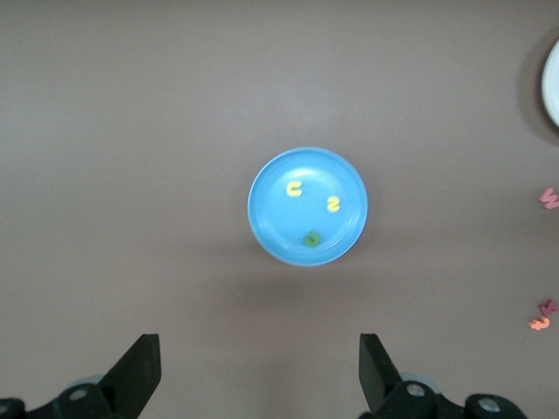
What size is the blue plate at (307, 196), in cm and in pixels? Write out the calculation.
Actual size: about 19.8 cm
Edge pixels: (247, 206), (367, 206)
Size in the image = 367 - 247 = 120 px
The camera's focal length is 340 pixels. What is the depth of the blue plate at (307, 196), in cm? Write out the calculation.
Distance from the camera = focal length * actual size / size in the image = 340 * 19.8 / 120 = 56.1 cm
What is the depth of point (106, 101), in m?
0.577
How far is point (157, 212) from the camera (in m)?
0.601
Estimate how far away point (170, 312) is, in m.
0.627
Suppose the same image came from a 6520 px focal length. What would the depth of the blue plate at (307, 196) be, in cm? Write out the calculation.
Distance from the camera = focal length * actual size / size in the image = 6520 * 19.8 / 120 = 1075.8 cm
